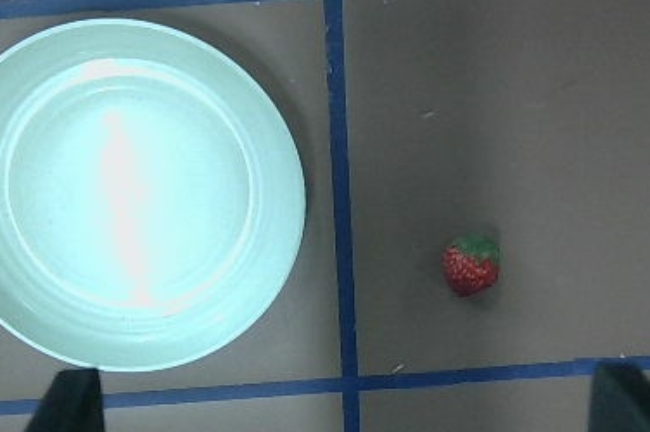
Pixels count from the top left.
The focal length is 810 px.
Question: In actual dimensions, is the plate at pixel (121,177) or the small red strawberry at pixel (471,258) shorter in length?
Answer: The small red strawberry.

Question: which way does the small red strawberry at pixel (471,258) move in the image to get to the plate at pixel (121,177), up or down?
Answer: Up.

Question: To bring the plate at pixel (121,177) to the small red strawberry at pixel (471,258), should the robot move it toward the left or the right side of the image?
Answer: Right.

